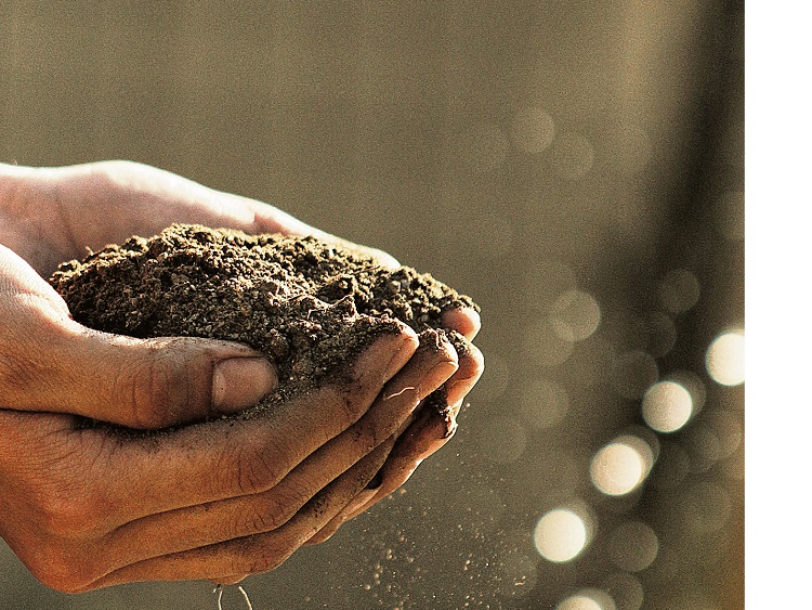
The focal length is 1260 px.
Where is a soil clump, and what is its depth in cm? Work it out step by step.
Pixel: (258, 299)
Opposite edges: (53, 276), (475, 309)
Span in pixels = sqrt((475 - 53)^2 + (309 - 276)^2) = 423 px
Actual span: about 12.3 cm
Depth = focal length * actual span / span in pixels = 1260 * 12.3 / 423 = 36.6 cm
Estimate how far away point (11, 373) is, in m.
0.35
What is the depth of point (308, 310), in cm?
35.6
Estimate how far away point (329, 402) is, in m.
0.34
